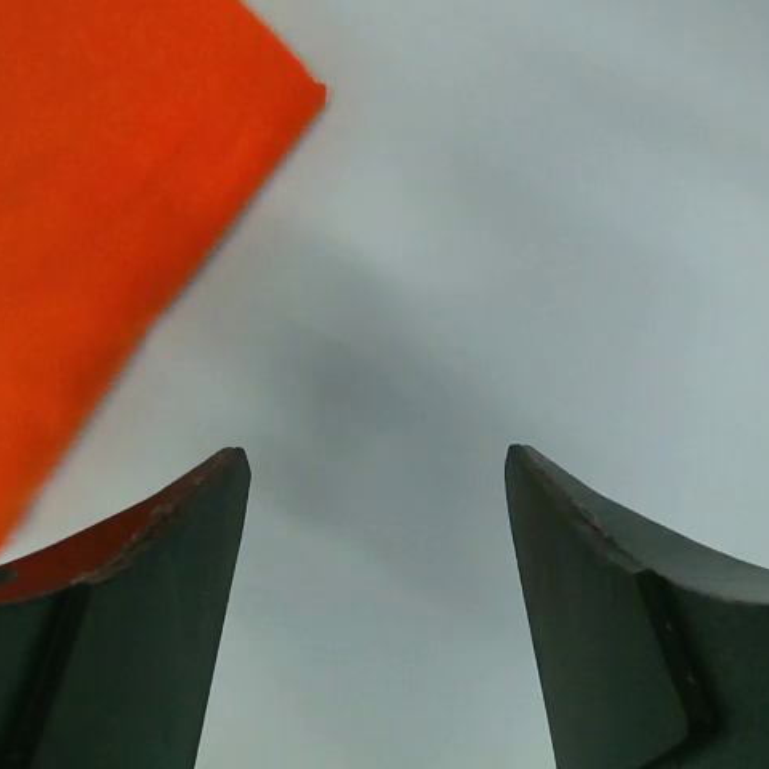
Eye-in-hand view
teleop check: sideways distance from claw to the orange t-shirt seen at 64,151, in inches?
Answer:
Roughly 3.9 in left for the orange t-shirt seen at 64,151.
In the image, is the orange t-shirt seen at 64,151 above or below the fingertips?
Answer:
The orange t-shirt seen at 64,151 appears above the fingertips in the image.
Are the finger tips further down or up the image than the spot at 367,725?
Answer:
In the image, the finger tips appear further up.
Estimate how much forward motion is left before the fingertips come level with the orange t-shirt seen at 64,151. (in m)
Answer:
I'd say 0.101 m.
